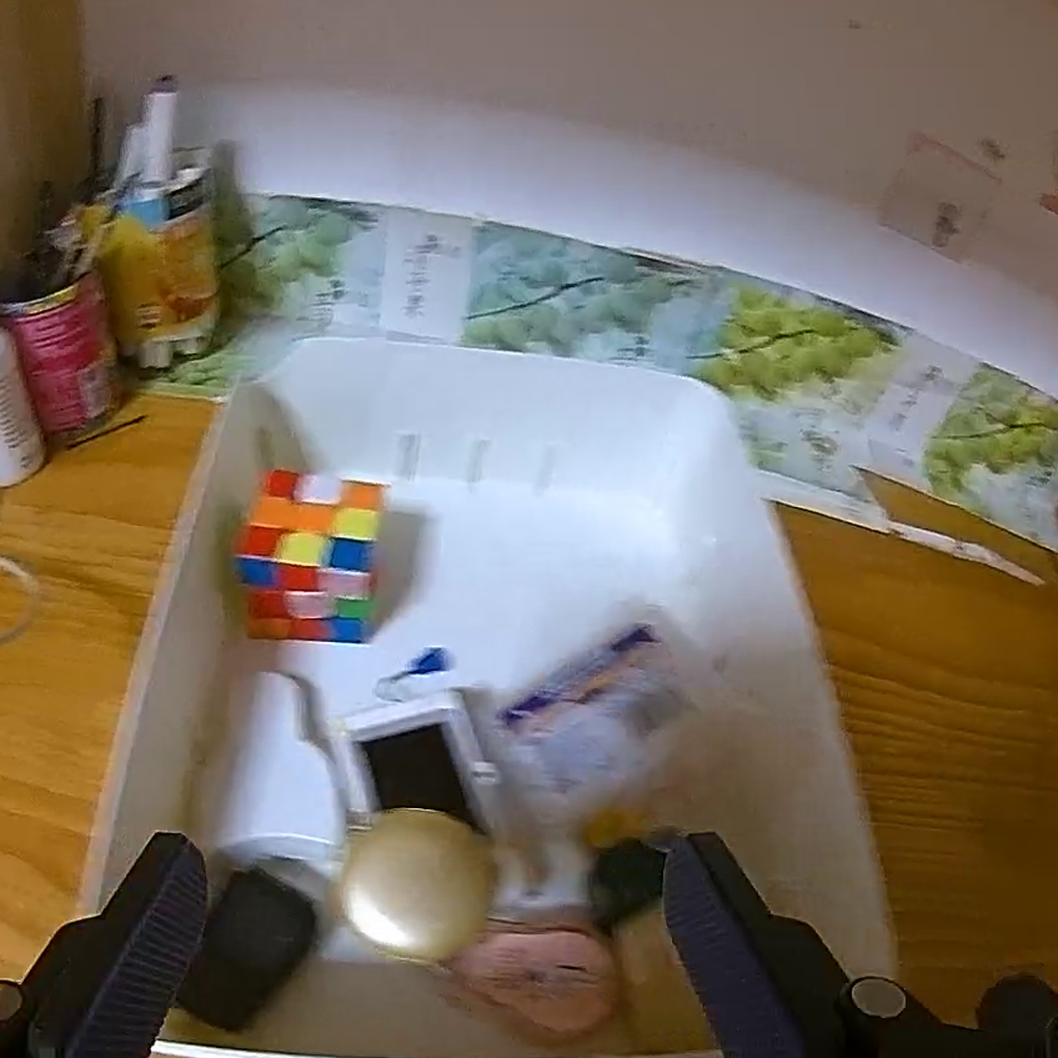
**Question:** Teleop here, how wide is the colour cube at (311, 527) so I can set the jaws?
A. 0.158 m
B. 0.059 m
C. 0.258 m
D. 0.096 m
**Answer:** B

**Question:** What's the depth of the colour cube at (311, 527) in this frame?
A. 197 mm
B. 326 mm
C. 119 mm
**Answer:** B

